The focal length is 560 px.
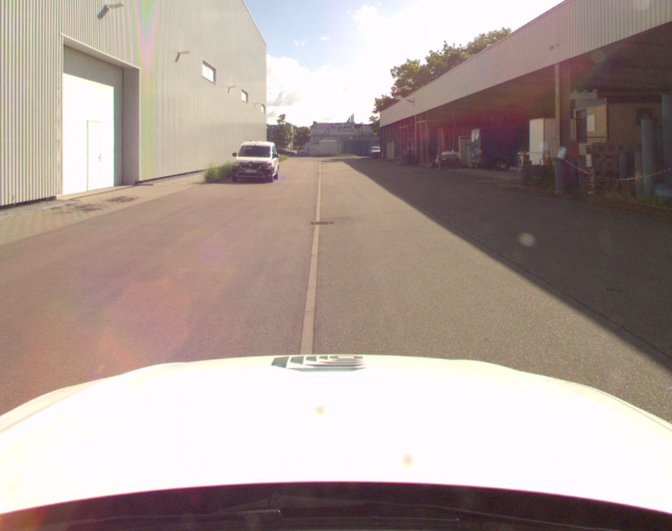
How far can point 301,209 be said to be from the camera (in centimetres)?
1441

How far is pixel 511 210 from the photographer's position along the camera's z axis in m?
12.4

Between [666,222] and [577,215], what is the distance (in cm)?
157

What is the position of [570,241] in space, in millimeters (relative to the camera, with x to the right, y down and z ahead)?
(3429, -383, 8516)

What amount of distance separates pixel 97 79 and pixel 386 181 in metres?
12.2

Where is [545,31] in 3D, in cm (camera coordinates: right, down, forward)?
(685, -745, 1742)

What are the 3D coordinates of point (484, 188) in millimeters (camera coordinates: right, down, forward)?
(4866, -2559, 18613)

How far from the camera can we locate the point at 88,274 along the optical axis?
6.71 m

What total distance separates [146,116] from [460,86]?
1637 cm

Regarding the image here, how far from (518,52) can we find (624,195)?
28.8 ft

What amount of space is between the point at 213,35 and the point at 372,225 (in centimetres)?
2724

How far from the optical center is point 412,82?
70.8m

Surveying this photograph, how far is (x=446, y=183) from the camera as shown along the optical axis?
21.7 m

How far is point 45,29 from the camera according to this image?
42.2ft

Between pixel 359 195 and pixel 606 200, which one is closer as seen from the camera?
pixel 606 200

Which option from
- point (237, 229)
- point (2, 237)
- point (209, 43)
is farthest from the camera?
point (209, 43)

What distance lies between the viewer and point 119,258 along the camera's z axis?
7.73m

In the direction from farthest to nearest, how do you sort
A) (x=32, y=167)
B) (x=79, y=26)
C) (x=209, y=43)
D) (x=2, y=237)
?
(x=209, y=43)
(x=79, y=26)
(x=32, y=167)
(x=2, y=237)

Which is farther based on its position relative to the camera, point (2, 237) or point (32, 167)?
point (32, 167)

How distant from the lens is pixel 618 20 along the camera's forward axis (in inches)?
519

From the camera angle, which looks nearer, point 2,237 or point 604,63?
point 2,237

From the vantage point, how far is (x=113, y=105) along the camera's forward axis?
19.3 meters

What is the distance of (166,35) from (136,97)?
4808mm
